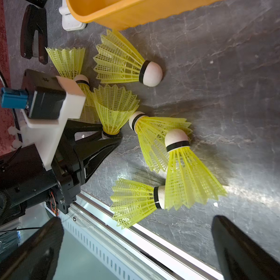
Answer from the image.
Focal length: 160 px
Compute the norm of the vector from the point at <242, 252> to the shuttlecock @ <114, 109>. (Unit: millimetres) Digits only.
182
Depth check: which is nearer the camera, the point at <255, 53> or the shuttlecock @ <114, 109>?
point at <255, 53>
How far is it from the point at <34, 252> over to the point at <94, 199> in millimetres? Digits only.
266
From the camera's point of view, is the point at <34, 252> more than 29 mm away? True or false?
true
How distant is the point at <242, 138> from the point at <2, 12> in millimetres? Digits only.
793
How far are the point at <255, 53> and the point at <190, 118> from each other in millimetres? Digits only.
81
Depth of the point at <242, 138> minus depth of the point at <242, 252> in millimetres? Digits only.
89
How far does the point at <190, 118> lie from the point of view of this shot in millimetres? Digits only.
189
